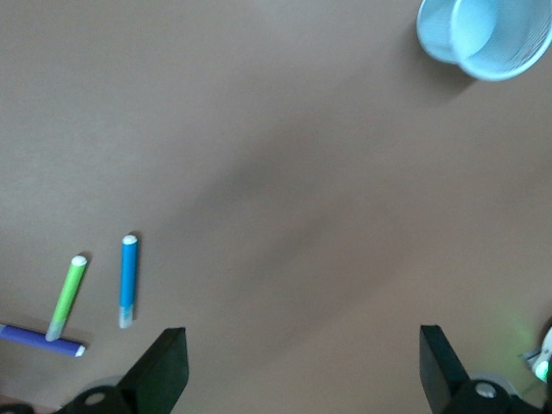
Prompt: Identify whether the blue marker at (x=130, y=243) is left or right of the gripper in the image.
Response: left

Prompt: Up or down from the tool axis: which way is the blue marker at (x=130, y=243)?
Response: down

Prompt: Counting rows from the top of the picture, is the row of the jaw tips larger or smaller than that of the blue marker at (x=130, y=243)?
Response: larger

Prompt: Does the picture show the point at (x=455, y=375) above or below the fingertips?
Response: below

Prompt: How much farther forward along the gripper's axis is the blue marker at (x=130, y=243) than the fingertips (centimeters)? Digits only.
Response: 28.9

